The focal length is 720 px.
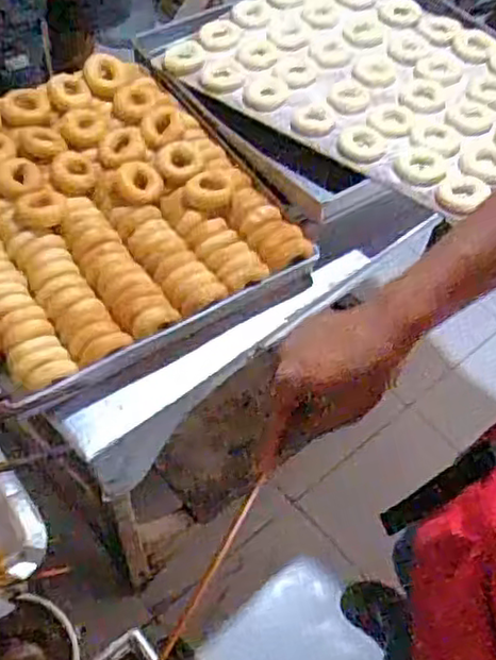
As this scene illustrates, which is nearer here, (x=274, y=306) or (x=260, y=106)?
(x=274, y=306)

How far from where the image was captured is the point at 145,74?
119.0cm

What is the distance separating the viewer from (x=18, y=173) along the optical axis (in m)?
1.05

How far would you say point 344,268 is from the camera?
1.09 m

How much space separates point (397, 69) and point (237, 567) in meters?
0.99

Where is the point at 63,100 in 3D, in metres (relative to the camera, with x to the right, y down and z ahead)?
(-0.286, -0.353, 1.137)

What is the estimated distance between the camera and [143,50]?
124.5 centimetres

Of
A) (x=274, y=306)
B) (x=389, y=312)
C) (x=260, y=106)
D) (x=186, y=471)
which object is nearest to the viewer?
(x=274, y=306)

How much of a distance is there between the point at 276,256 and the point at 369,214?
16.1 cm

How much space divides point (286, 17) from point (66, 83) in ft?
1.31

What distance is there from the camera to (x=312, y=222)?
1048mm

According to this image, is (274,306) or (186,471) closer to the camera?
(274,306)

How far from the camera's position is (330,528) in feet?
5.03

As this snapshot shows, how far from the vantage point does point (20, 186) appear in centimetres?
104.0

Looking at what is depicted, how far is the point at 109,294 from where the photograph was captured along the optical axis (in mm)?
962

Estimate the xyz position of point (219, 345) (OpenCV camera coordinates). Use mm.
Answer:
(-39, 23, 999)

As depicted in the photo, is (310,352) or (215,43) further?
(310,352)

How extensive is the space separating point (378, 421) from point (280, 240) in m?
0.62

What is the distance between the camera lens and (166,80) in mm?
1182

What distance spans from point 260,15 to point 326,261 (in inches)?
19.16

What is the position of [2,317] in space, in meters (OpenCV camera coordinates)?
(-0.317, -0.016, 0.929)

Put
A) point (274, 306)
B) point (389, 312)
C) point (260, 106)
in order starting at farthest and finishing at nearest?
point (389, 312) → point (260, 106) → point (274, 306)

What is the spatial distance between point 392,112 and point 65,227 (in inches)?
20.35
